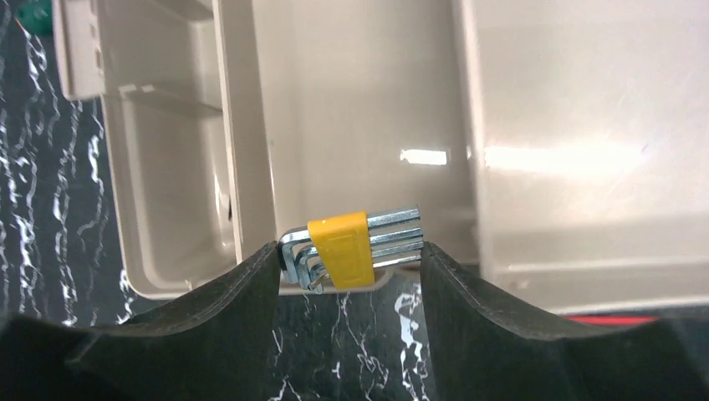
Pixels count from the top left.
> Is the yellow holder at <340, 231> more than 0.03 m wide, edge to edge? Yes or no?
no
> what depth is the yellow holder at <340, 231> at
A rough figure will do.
0.13 m
